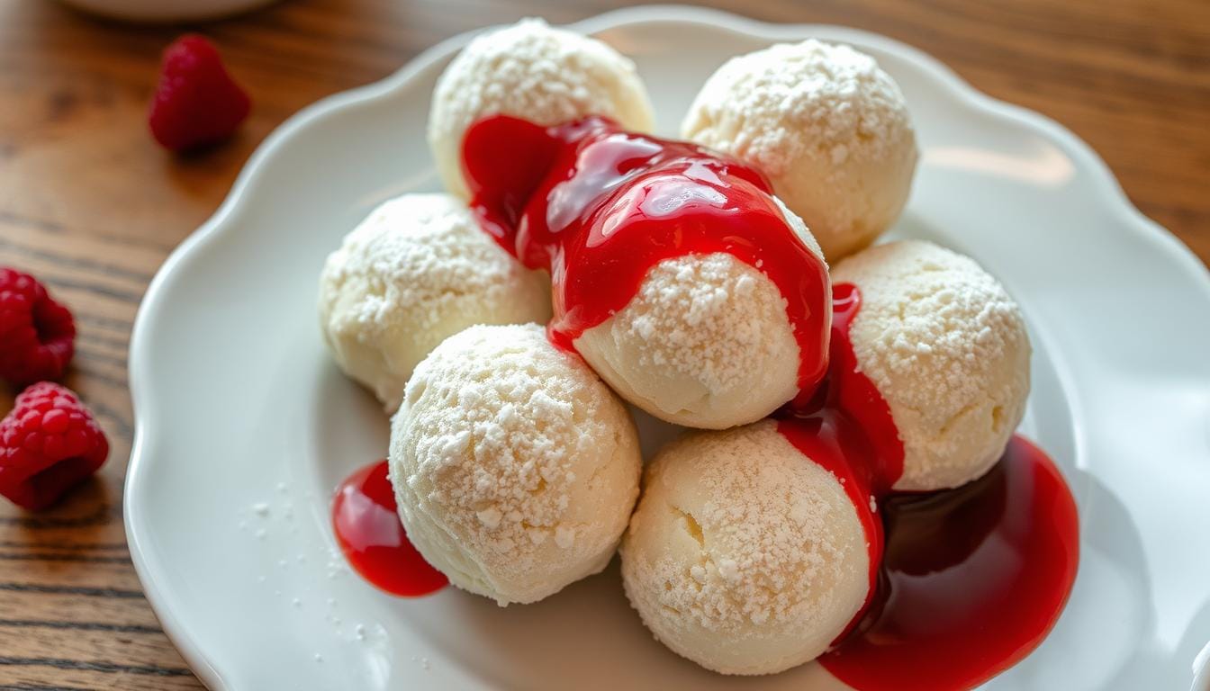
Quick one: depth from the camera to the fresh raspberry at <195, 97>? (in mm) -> 316 mm
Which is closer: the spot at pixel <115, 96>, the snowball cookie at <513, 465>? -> the snowball cookie at <513, 465>
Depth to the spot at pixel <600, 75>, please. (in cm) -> 27.3 cm
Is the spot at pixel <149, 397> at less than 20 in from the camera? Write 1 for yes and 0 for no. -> 1
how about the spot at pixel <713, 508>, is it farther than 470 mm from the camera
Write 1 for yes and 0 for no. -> 0
